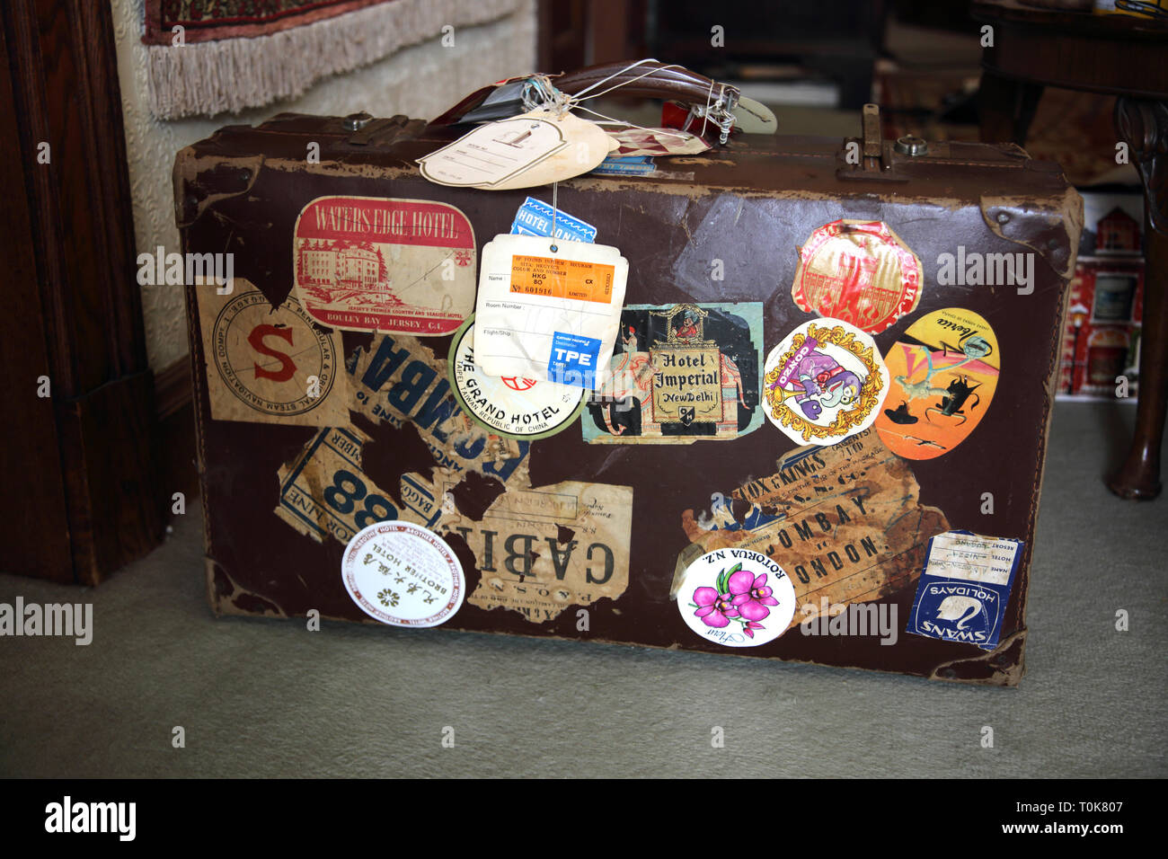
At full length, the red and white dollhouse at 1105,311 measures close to 20.4 cm.
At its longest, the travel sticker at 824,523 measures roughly 19.7 cm.
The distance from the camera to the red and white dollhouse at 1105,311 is 168.5 cm.
